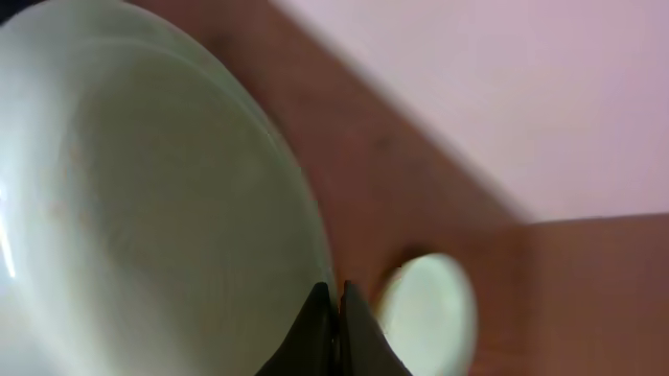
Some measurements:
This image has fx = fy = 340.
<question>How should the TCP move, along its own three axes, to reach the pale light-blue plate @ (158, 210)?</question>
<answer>It needs 0.061 m to the left, 0.014 m up and 0.032 m forward.</answer>
